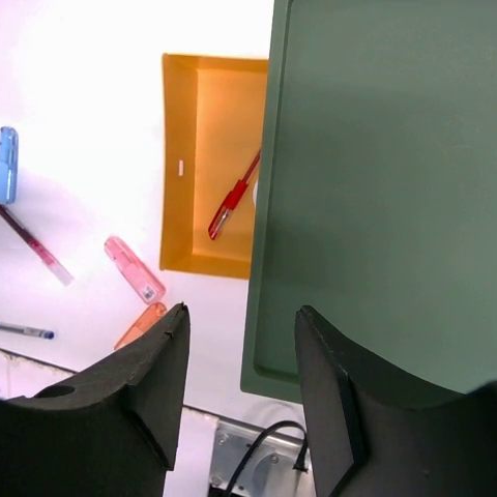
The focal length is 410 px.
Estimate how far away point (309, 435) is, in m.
0.12
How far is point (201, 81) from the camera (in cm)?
38.1
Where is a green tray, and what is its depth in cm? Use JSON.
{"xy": [415, 211], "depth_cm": 16.1}
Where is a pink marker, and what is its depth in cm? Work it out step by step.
Location: (146, 285)
Opposite edges: (107, 239), (159, 299)
Apparent span = √((159 - 107)² + (299 - 239)²) = 79 px
Real span ≈ 8.7 cm
Depth = focal length × real span / apparent span = 410 × 8.7 / 79 = 45.2 cm
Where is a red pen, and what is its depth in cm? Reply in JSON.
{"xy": [232, 199], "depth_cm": 39.4}
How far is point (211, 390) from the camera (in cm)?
46.1
